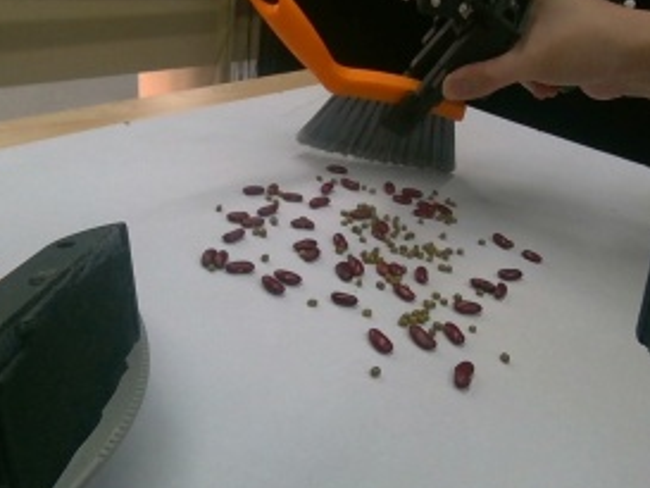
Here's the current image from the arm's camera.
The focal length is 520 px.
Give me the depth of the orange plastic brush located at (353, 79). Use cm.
39.6
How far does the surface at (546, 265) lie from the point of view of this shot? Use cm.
35.6
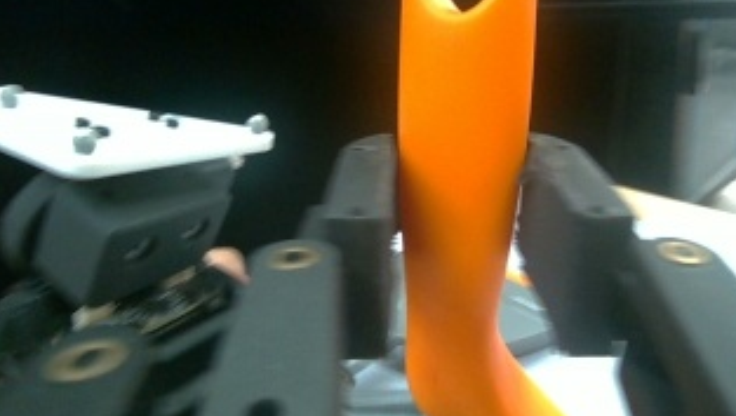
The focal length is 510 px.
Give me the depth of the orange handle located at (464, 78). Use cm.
8.7
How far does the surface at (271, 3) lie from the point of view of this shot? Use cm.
102.7
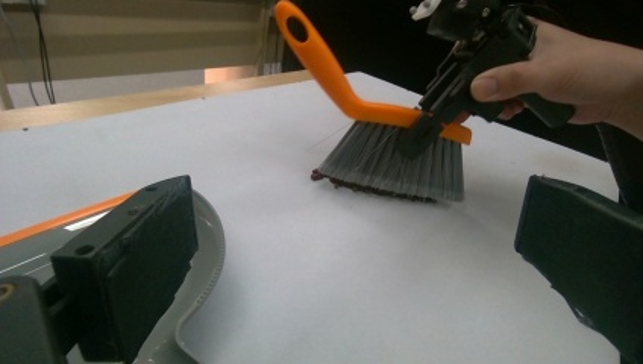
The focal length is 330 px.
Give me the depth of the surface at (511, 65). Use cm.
24.0
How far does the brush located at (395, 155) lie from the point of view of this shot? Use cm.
30.4
